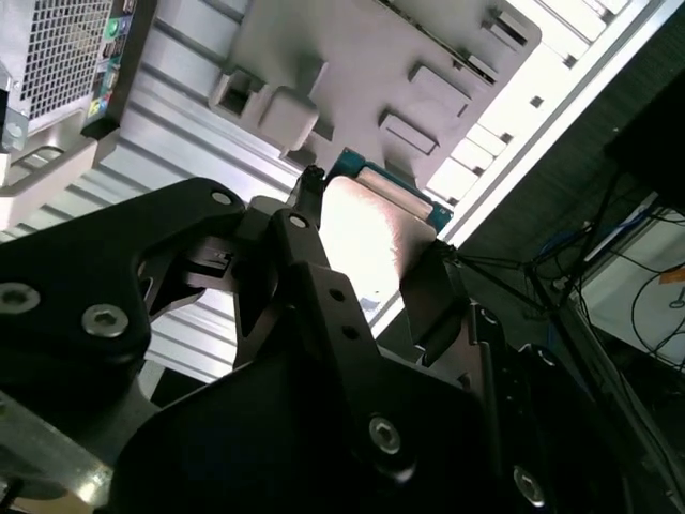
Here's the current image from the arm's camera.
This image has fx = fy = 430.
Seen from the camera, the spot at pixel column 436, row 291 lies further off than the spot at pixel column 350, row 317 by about fifty-five millimetres.
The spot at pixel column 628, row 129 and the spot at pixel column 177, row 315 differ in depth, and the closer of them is the spot at pixel column 177, row 315.
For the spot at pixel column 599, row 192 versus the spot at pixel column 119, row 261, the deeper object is the spot at pixel column 599, row 192.
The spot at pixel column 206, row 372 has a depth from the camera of six hundred seven millimetres.
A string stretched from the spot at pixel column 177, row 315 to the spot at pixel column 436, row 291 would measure four hundred eighty millimetres.
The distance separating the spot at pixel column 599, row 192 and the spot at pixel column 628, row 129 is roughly two hundred three millimetres.
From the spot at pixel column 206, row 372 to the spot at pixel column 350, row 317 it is five hundred eighty-one millimetres.
